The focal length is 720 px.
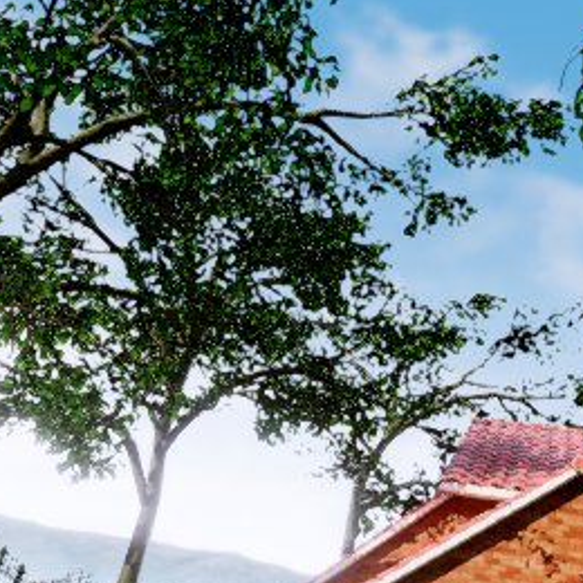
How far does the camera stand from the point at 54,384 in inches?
521

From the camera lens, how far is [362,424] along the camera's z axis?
2189 cm

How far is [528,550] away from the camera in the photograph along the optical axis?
11.5 m

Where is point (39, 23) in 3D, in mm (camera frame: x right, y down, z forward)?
(-2067, -2304, 6888)

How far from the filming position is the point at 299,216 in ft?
58.9

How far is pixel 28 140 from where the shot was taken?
618 inches

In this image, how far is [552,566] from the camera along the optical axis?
1125cm

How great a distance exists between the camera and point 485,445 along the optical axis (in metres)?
20.2

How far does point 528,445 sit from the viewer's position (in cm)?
2025

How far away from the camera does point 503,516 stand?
11.6 m
